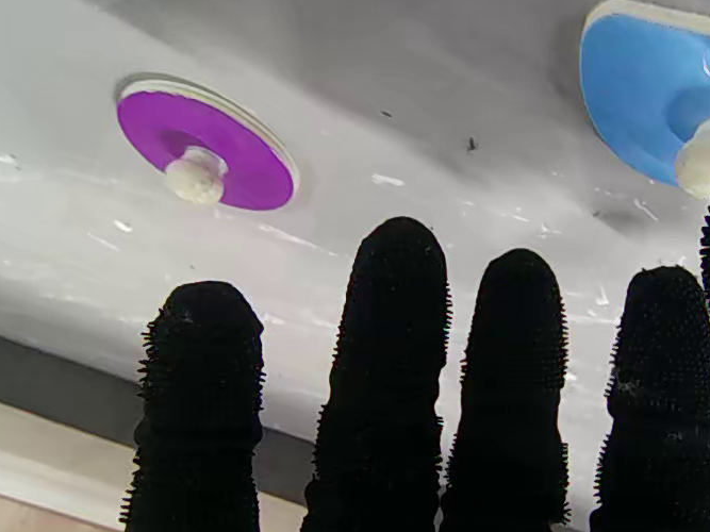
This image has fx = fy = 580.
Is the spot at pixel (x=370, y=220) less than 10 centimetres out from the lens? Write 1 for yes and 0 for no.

0

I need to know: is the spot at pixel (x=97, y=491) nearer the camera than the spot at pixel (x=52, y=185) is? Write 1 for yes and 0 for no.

0

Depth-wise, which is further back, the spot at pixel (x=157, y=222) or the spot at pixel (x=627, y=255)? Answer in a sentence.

Of the two, the spot at pixel (x=157, y=222) and the spot at pixel (x=627, y=255), the farther is the spot at pixel (x=157, y=222).

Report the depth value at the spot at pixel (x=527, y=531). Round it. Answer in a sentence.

The spot at pixel (x=527, y=531) has a depth from the camera of 9 centimetres.

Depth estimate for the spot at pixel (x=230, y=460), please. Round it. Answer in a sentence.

Relative to the camera, the spot at pixel (x=230, y=460) sits at a depth of 11 centimetres.

